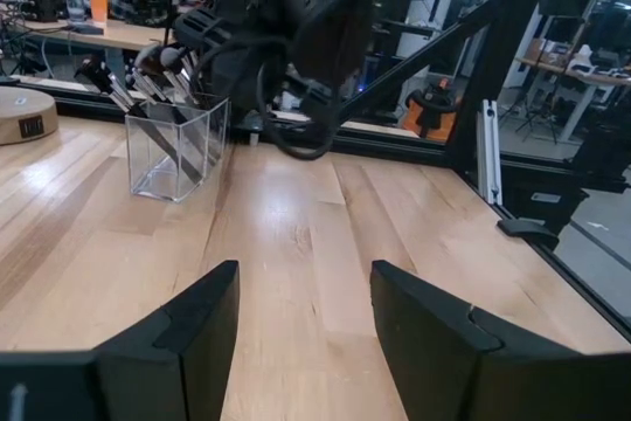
Operator: Gripper-to-brushes at x=179, y=85 alignment offset, please. Use a full sentence.
Robot: Aiming the tool tip at the brushes at x=179, y=85 without moving forward requires 10.5 centimetres to the left and 4.6 centimetres up.
Operator: Along the approach direction, how far is the brushes at x=179, y=85 past the fingertips? Use a full sentence.
Robot: The brushes at x=179, y=85 lie ahead of the gripper tips, along the gripper axis, by 30.6 centimetres.
